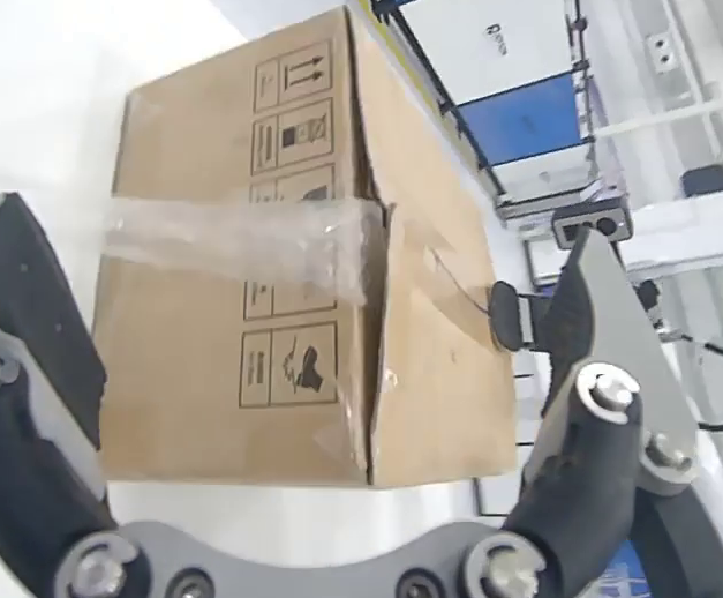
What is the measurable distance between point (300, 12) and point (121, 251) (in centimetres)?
211.2

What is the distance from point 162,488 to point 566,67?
12.950ft

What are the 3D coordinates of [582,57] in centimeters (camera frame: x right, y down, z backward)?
(144.3, -156.1, -350.5)

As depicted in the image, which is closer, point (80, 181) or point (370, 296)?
point (370, 296)

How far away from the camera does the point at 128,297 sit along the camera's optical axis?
0.290 meters

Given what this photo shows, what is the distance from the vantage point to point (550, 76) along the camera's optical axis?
369.4 centimetres

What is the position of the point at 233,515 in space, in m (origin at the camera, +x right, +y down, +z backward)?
(-0.090, 0.151, -0.405)

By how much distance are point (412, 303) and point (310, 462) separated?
0.305 ft

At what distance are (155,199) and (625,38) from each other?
6.796 meters

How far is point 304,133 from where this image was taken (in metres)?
0.266

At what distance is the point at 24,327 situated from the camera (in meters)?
0.083

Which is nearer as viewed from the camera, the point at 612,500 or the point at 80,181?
the point at 612,500

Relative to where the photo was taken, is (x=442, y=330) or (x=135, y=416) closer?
(x=135, y=416)

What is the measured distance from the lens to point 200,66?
0.312m

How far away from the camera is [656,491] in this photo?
84mm

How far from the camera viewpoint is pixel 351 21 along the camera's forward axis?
0.914ft

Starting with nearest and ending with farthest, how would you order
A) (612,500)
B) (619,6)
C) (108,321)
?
(612,500) → (108,321) → (619,6)

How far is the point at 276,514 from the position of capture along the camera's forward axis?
0.456 metres

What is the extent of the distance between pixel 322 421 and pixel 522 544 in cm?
16.7

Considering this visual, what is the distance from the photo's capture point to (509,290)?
491 mm

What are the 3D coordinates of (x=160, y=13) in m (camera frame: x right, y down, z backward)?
(-0.152, -0.217, -0.380)

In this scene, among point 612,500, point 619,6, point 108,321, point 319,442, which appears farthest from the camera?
point 619,6

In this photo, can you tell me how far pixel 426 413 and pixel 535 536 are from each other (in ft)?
0.722
